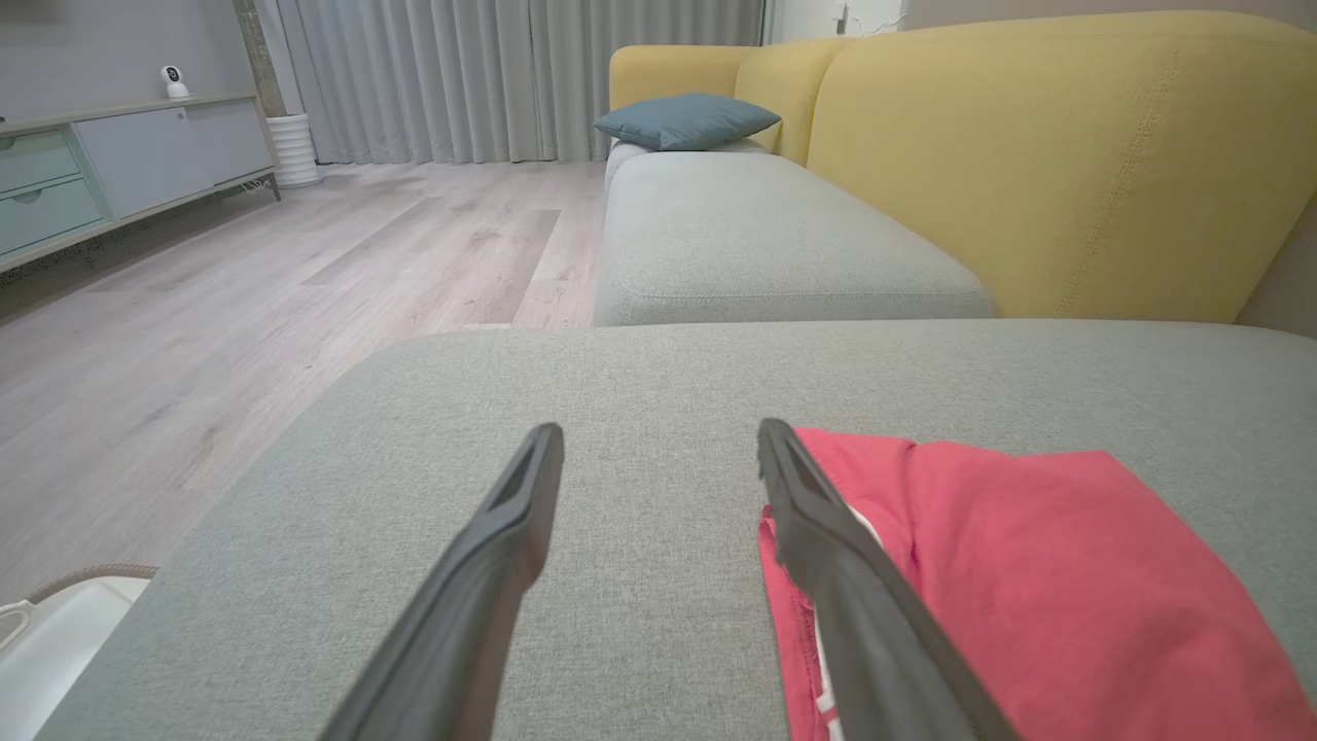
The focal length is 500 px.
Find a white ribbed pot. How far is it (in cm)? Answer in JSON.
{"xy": [293, 149], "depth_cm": 272.9}
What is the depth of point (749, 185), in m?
1.086
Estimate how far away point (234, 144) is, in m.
2.217
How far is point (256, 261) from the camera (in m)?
1.771
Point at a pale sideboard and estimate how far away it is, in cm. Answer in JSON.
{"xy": [103, 165], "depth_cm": 160.9}
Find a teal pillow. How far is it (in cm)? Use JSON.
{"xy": [683, 118], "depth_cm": 162.4}
